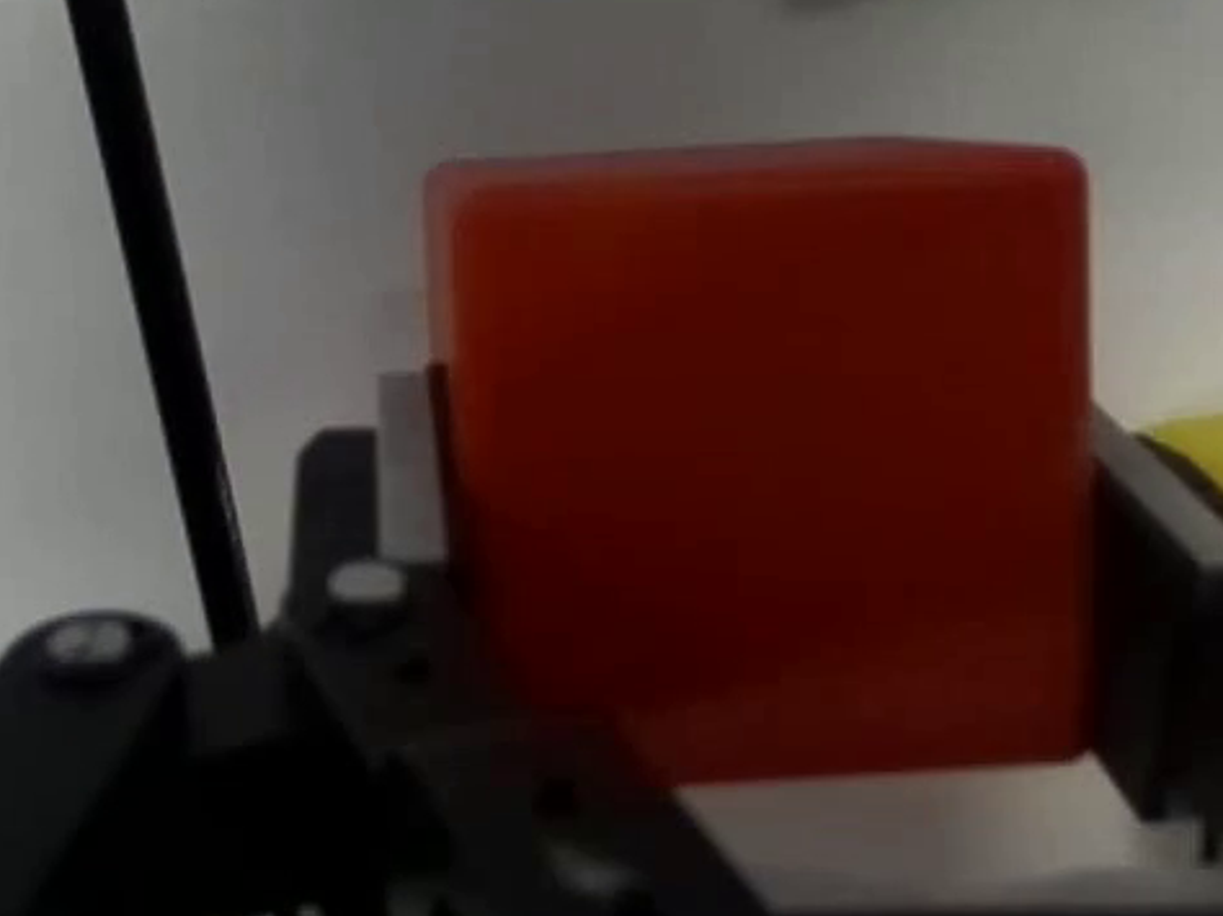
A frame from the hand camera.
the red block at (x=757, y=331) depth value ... 14cm.
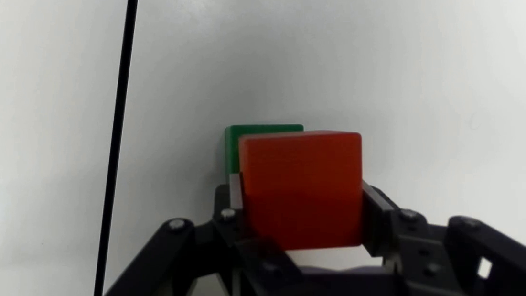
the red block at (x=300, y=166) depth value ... 14cm.
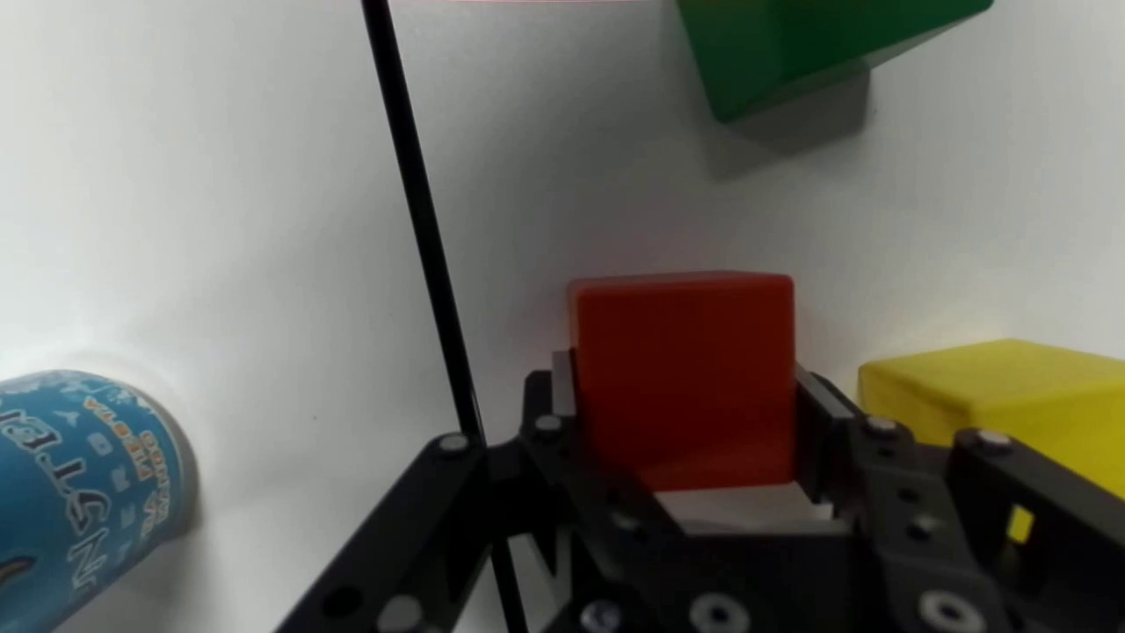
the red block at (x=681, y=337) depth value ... 14cm.
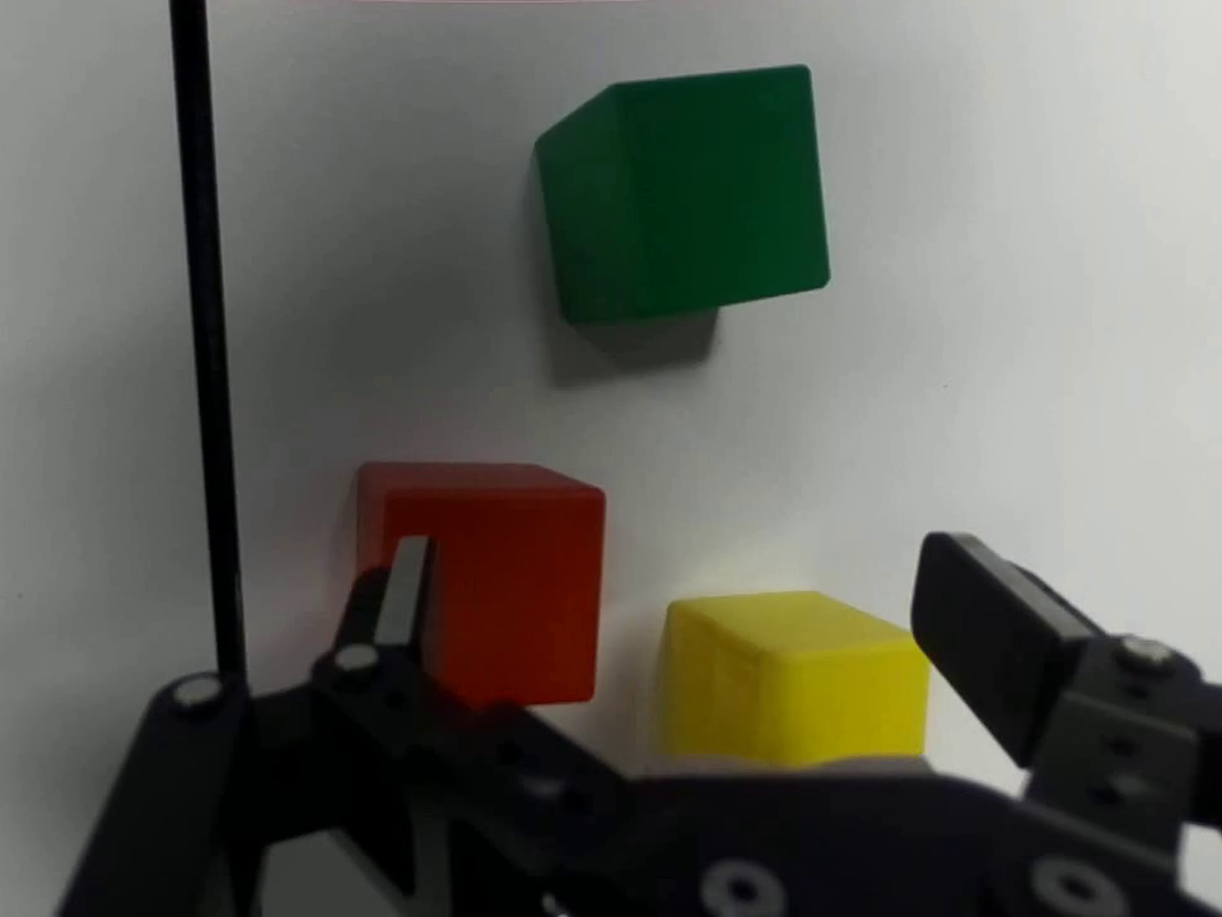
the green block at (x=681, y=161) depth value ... 19cm.
